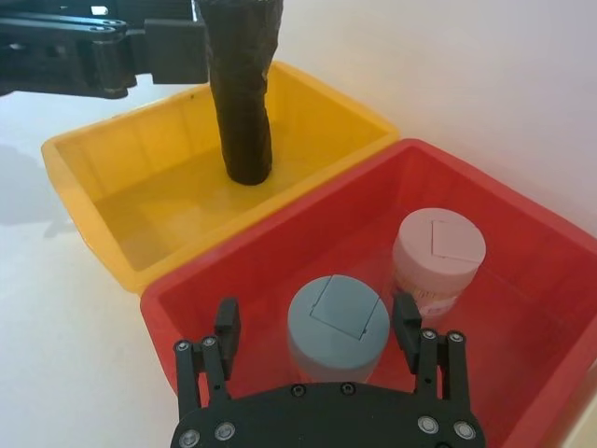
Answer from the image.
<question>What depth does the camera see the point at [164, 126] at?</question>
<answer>Approx. 34.6 centimeters</answer>
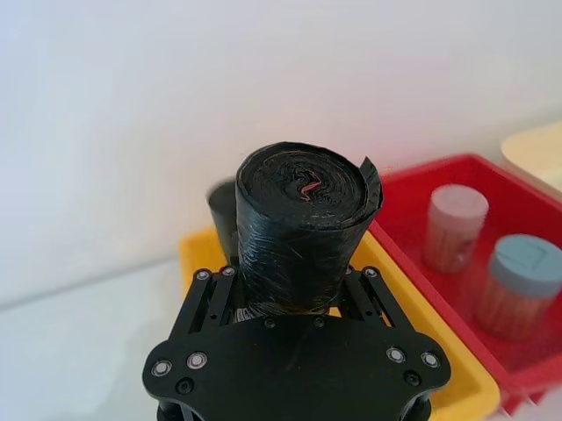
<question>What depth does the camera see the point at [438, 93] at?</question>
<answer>Approx. 43.1 centimeters</answer>
